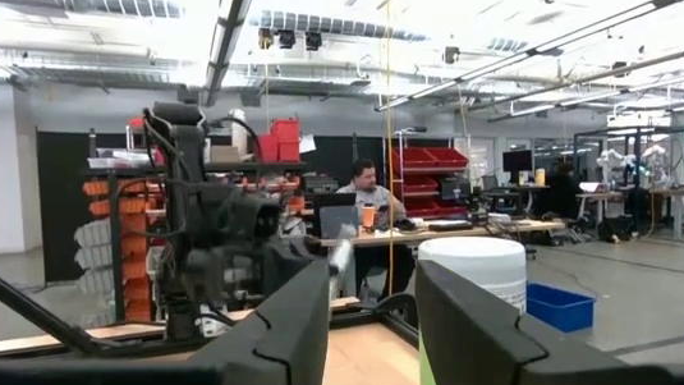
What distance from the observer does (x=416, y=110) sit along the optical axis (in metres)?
5.75

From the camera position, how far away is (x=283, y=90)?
17.617ft

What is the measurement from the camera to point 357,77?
17.354ft

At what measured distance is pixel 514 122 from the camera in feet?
18.97

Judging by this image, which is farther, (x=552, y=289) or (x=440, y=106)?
(x=440, y=106)

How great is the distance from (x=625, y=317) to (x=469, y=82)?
353.4 cm

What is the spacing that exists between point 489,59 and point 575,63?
1.18 metres

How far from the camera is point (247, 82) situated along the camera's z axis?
5226 mm

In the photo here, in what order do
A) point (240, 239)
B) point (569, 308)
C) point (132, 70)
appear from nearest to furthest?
point (240, 239) < point (569, 308) < point (132, 70)

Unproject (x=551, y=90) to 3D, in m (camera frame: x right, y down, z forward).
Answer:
(2.790, -1.359, 5.589)

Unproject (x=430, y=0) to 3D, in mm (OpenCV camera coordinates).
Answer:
(875, -1906, 4177)

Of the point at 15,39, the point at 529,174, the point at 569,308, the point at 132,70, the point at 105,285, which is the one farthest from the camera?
the point at 529,174

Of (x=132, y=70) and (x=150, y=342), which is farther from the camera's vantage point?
(x=132, y=70)

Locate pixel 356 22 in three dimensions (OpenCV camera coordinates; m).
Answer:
(0.141, -1.742, 4.291)

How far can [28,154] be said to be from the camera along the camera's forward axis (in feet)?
15.66

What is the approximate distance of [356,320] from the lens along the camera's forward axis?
0.79 m

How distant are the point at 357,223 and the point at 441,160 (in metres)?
3.16

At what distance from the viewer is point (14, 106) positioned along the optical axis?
4.77m

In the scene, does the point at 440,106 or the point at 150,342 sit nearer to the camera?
the point at 150,342

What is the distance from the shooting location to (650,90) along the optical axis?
5653 mm

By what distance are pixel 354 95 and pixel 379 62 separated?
57.6 centimetres

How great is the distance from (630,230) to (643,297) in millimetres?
2511

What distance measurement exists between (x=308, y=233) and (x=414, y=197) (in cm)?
279.4
